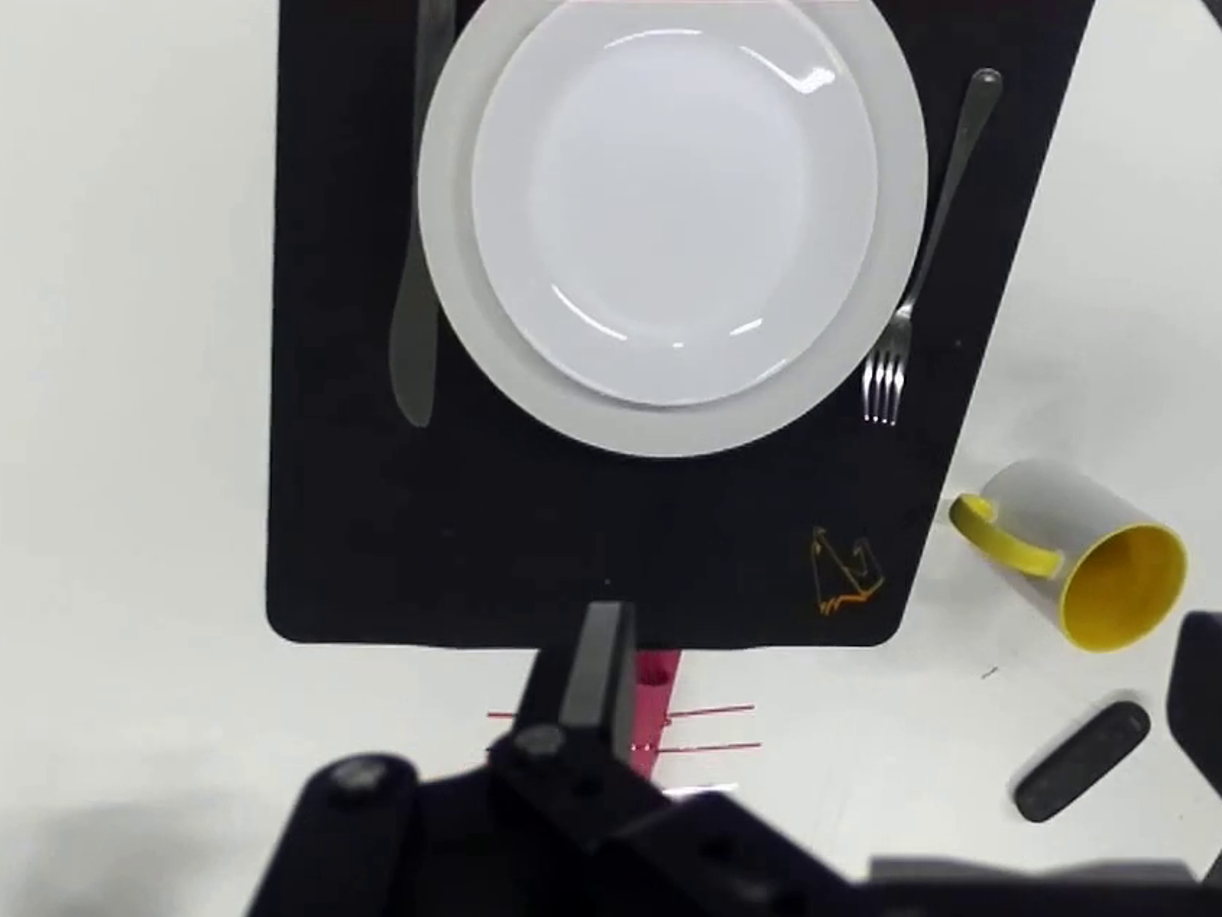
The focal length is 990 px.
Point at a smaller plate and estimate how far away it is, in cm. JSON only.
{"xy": [671, 171], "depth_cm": 45.8}
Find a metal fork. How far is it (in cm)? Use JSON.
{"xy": [884, 370], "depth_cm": 54.6}
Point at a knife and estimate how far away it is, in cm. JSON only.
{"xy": [414, 308], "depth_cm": 45.9}
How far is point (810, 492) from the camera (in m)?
0.57
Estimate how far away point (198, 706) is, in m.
0.52
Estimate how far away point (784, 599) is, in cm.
59.7
